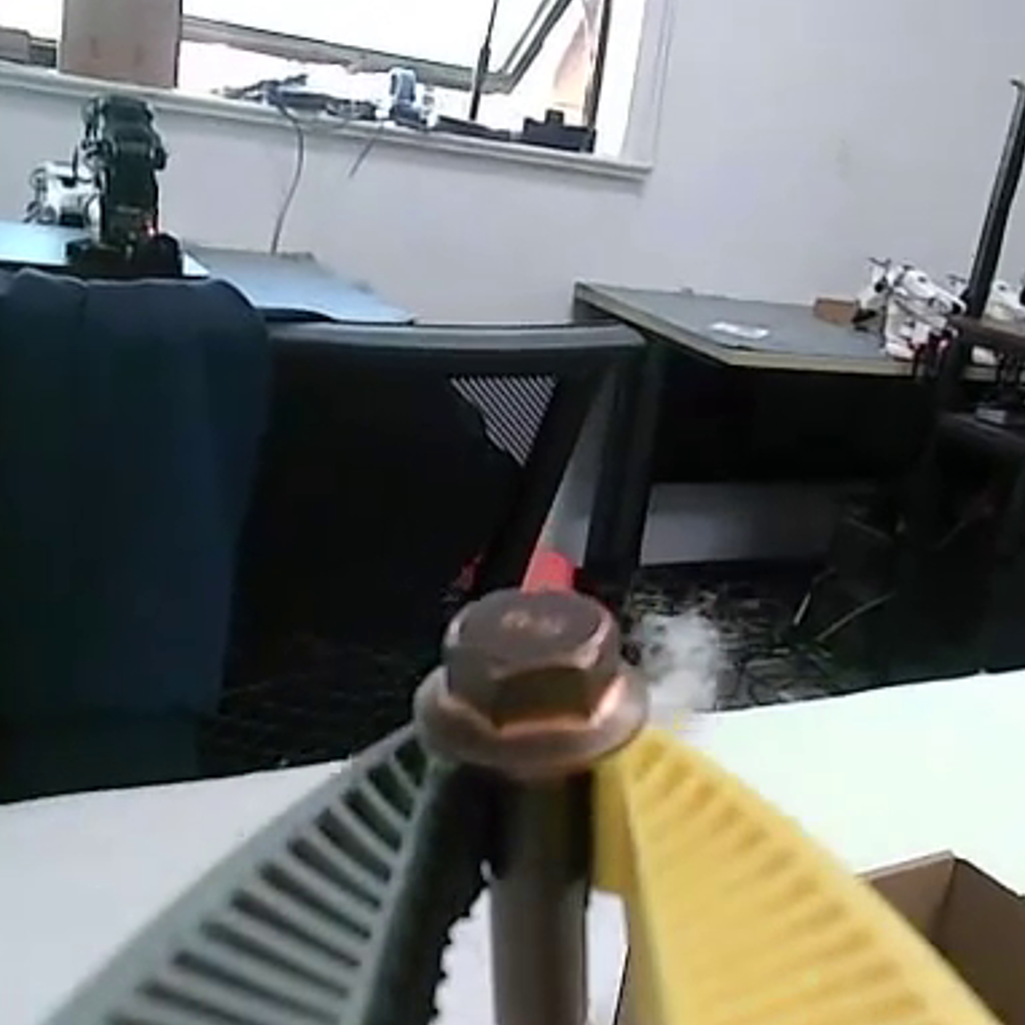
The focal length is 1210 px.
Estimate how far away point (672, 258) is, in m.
2.856
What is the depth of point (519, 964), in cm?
12.5
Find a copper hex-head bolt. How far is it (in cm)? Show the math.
Location: (529, 698)
Edges: (531, 594), (531, 779)
Size in pixels = 779 - 594 = 185 px
True size ≈ 1.7 cm
Distance = focal length · true size / size in pixels = 1210 · 1.7 / 185 = 11.1 cm
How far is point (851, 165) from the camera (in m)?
2.981
